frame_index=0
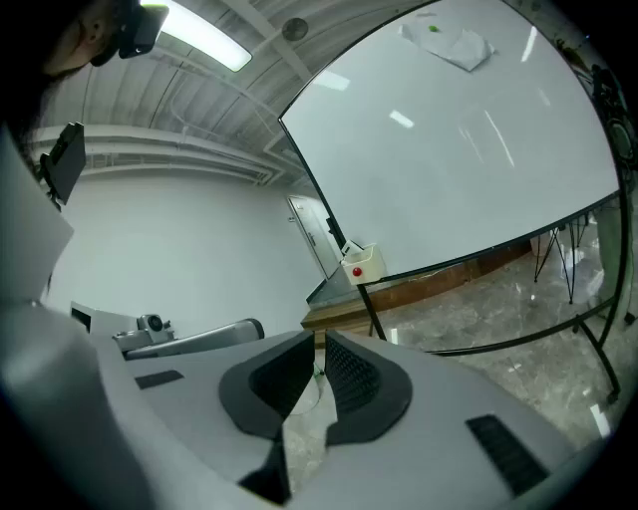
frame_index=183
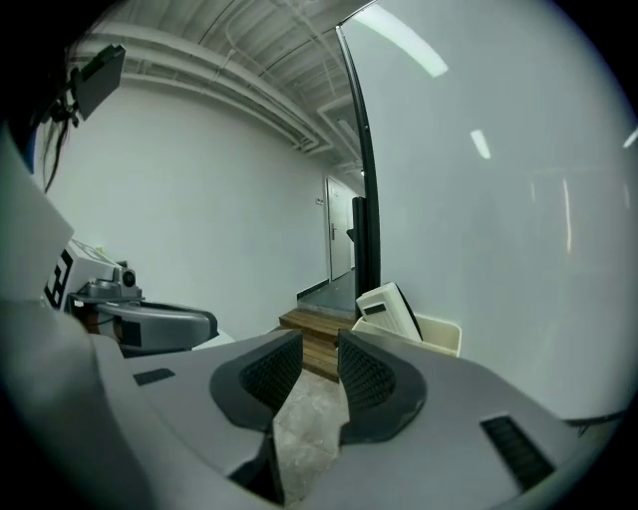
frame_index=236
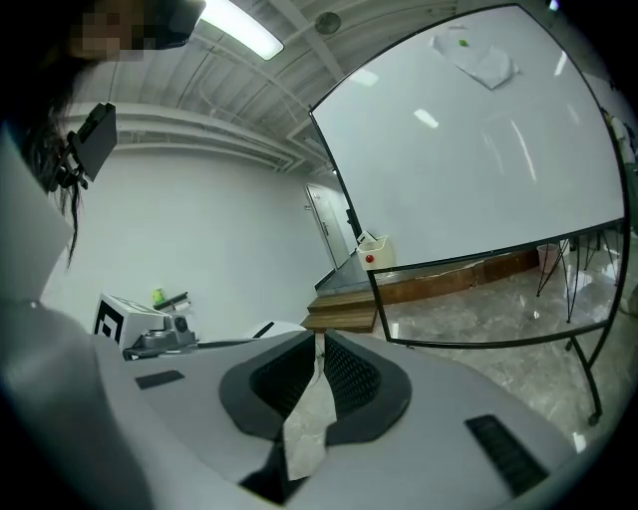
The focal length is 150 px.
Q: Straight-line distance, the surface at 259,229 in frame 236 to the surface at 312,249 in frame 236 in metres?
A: The distance is about 1.13m.
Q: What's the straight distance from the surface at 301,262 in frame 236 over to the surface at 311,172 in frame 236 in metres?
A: I'd say 2.42m.
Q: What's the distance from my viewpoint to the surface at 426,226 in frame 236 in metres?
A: 0.51m from the camera.
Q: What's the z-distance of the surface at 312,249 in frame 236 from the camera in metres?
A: About 2.86m.
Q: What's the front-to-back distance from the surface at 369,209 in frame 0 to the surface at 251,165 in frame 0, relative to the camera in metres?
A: The surface at 251,165 in frame 0 is 1.54m farther back.
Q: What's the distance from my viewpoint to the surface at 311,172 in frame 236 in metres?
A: Its depth is about 3.53m.
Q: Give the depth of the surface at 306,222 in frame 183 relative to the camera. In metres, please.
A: It's 2.35m away.
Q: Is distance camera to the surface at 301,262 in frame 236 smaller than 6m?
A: yes
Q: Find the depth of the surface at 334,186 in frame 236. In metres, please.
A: Maybe 4.68m.
